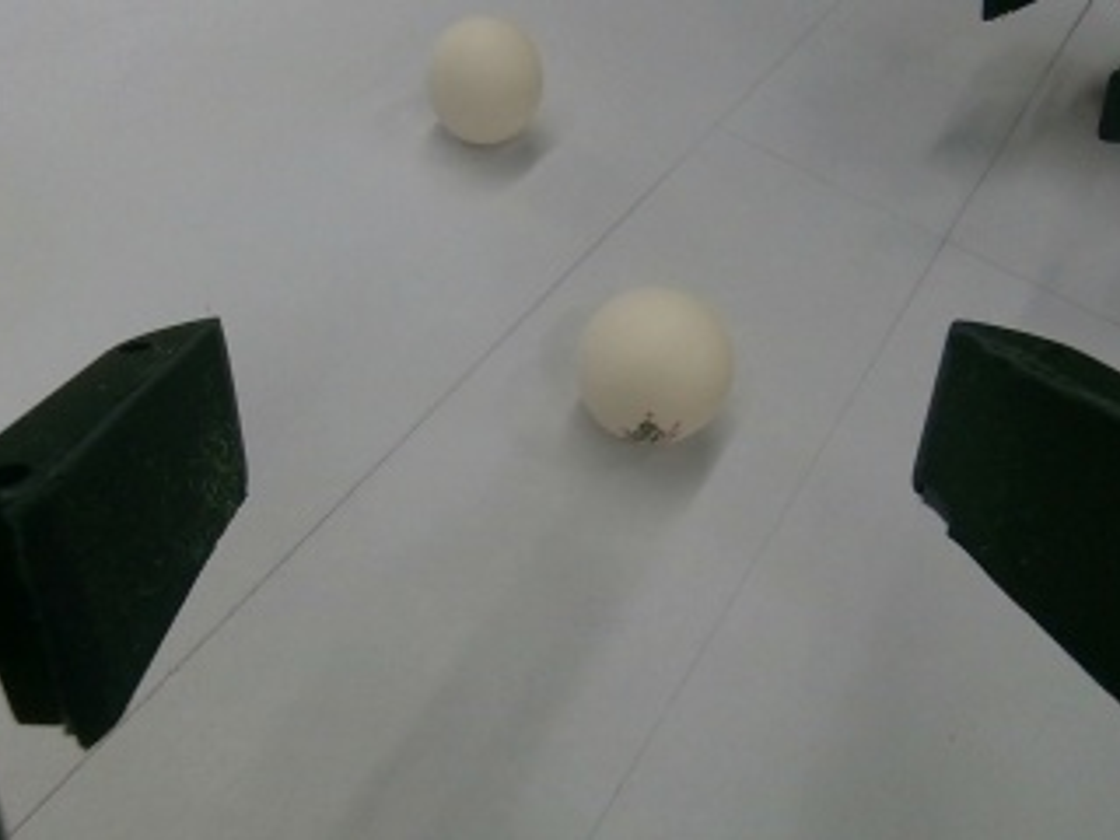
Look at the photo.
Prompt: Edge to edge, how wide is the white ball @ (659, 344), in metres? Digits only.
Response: 0.038

